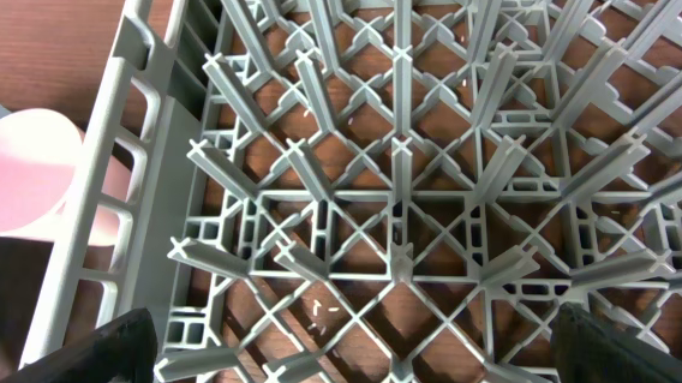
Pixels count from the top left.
Operator: Identify whether the pink cup is left or right of the gripper in the image.
Robot: left
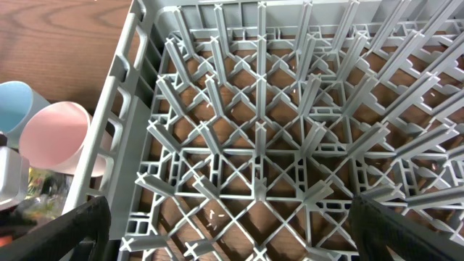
Operator: Identify whether the pink cup @ x=55, y=130 is left or right of the gripper in the image.
Robot: left
